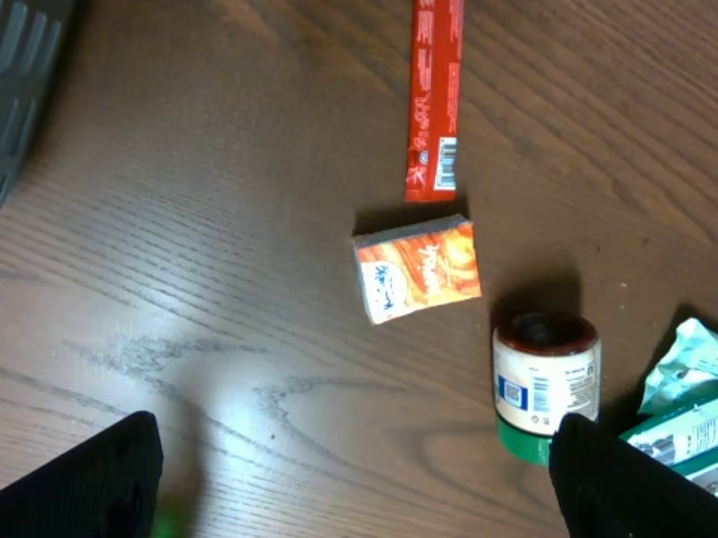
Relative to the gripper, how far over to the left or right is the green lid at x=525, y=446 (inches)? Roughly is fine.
Right: 5 inches.

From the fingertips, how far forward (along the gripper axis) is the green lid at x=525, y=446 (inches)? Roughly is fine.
7 inches.

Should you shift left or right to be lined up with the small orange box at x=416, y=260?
Right.

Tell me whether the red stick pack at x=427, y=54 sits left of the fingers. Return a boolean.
False

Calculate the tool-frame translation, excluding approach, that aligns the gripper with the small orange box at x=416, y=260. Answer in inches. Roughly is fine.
Right: 2 inches, down: 2 inches.

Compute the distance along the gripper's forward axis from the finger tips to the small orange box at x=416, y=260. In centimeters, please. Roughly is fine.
20 centimeters.

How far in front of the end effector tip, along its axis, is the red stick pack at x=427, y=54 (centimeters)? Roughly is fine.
24 centimeters.

